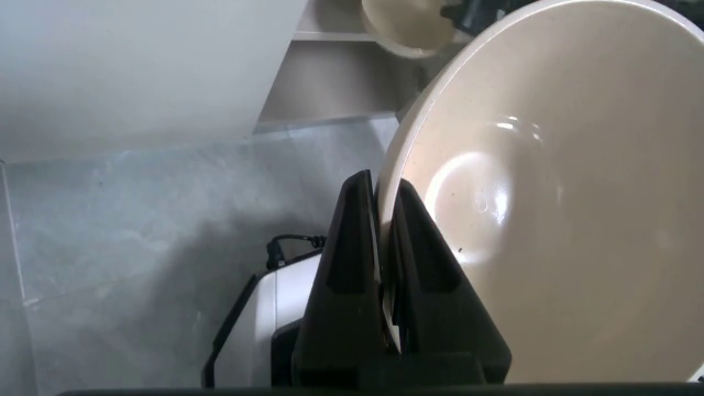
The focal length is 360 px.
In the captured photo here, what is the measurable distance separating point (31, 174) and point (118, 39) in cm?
45.6

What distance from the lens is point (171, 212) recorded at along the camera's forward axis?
73.8 cm

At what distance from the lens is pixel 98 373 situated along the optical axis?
2.071 ft

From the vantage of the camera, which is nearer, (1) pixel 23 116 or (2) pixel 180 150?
(1) pixel 23 116

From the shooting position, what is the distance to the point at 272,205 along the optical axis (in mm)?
837

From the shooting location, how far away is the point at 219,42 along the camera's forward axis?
0.428 m

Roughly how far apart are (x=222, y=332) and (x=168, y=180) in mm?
365

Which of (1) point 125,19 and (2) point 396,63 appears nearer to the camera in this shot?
(1) point 125,19

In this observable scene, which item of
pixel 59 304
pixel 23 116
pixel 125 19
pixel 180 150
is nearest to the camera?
pixel 125 19

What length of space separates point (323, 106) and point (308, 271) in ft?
1.313

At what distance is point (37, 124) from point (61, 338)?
1.234ft

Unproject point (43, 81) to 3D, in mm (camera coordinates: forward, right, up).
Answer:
(400, -344, 135)

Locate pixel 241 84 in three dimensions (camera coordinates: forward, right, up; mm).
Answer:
(539, -164, 177)

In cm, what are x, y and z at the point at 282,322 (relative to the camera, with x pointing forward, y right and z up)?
(55.9, -10.7, -18.7)

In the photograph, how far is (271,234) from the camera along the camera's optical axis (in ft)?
2.688

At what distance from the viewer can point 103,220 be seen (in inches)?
26.88

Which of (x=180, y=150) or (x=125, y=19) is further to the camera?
(x=180, y=150)

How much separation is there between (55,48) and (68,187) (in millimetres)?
408

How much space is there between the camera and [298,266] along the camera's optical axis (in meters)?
0.583

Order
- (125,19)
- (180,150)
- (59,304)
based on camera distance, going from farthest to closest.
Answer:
(180,150) → (59,304) → (125,19)

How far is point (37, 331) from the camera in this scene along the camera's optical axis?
60.8 centimetres

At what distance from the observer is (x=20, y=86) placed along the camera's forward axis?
1.304 feet

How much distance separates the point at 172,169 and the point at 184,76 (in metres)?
0.341
